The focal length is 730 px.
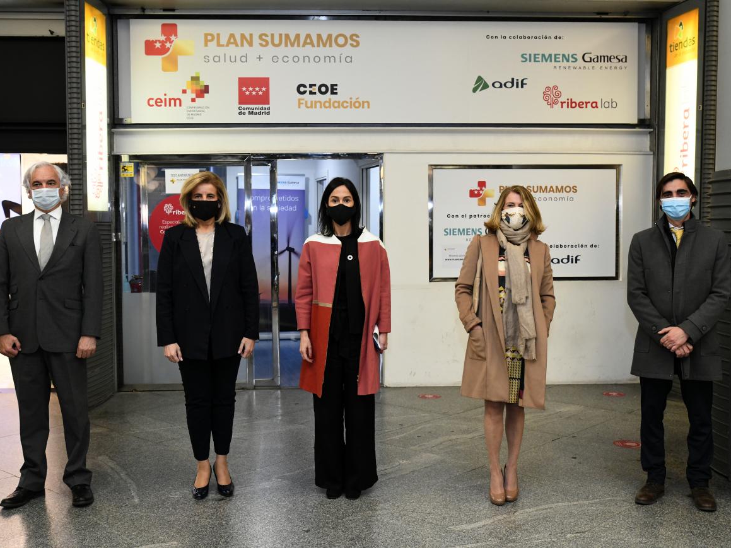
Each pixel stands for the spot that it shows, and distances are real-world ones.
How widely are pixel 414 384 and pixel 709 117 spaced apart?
12.0 ft

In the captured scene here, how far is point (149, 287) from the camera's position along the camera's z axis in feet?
23.7

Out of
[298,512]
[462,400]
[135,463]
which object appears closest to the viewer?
[298,512]

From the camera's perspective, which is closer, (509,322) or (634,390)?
(509,322)

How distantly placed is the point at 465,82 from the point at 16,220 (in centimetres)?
456

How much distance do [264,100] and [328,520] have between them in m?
4.51

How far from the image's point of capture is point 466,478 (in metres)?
4.49

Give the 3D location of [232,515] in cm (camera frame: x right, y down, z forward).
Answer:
(-71, 129, 388)

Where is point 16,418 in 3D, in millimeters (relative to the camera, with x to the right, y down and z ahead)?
(-2901, 1201, 6056)

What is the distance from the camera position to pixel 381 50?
23.4 ft

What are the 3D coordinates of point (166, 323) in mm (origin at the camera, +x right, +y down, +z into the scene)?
(-1096, 271, 4016)

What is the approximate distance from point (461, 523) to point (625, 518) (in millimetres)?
868

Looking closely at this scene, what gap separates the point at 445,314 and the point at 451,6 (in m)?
3.01

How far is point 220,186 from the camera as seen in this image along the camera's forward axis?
4.15 meters

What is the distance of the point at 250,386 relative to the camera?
727cm

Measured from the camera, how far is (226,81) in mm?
7059

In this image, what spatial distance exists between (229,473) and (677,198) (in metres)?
3.03

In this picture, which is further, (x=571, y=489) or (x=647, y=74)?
(x=647, y=74)

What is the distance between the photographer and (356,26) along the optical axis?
7.10 meters

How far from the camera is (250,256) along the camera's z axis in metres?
4.17

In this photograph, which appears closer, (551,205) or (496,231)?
(496,231)

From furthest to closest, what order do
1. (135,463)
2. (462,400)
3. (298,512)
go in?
(462,400) > (135,463) > (298,512)

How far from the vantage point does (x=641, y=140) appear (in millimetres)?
7413
